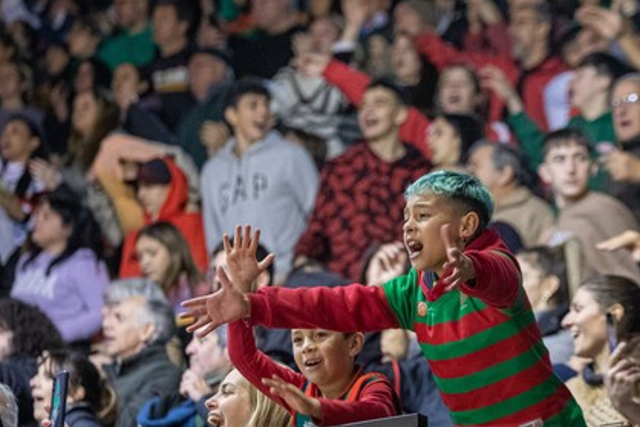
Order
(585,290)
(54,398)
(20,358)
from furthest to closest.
(20,358) → (585,290) → (54,398)

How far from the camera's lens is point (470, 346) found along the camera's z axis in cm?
699

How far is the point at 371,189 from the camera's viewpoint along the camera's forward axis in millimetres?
14746

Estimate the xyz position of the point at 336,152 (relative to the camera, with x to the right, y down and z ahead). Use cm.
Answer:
(8, -31, 1549)

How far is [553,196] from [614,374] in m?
4.48

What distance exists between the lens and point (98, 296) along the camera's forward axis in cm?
1476

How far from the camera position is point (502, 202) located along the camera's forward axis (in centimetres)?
1378

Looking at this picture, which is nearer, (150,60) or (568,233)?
(568,233)

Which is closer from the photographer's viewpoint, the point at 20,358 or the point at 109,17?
the point at 20,358

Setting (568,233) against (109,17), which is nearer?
(568,233)

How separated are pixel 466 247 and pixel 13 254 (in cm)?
859

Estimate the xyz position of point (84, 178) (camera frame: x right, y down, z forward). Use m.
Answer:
(-1.26, -0.19, 16.60)

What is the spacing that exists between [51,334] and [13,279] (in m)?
2.17

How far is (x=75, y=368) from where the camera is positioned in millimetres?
10496

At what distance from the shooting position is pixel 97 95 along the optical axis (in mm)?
17137

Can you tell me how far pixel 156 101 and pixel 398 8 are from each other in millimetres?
1533

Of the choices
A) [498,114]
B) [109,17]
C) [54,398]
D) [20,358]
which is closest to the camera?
[54,398]

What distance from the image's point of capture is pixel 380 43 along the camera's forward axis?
16129 millimetres

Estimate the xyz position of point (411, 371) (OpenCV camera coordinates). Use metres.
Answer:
(0.32, 0.55, 10.82)

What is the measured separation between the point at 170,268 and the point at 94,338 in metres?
0.61

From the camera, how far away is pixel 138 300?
44.4ft

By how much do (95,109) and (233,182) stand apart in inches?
69.7

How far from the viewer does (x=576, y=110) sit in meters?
14.6
